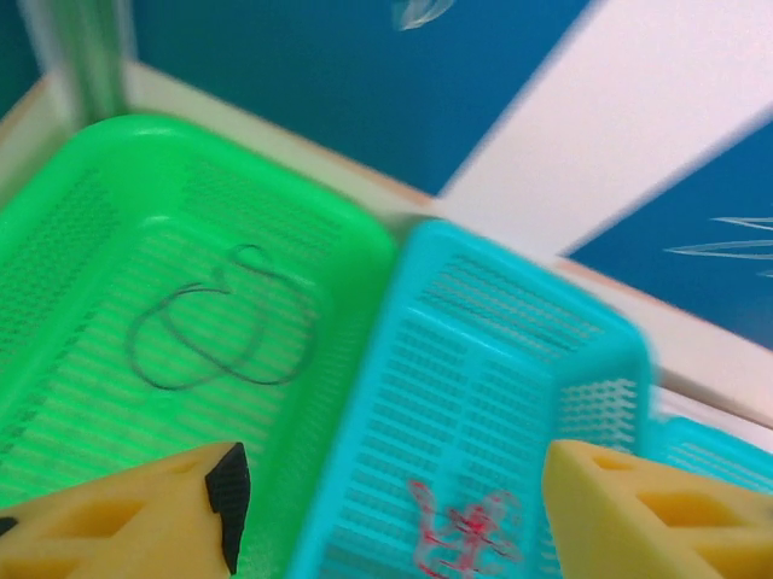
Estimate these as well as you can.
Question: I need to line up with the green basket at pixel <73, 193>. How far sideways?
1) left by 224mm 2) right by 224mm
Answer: 1

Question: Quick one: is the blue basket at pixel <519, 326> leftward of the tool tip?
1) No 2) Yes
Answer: 1

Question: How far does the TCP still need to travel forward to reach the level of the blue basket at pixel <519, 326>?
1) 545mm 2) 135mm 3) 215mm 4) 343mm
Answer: 4

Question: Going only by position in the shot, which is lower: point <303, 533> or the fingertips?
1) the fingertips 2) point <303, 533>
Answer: 2

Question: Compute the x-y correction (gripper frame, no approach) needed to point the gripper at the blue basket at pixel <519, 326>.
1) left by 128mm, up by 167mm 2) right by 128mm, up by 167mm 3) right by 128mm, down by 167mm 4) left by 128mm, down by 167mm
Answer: 3

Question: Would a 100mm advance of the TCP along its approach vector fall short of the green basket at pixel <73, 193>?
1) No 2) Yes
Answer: 2

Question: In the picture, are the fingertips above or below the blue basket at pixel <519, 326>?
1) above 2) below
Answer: 2

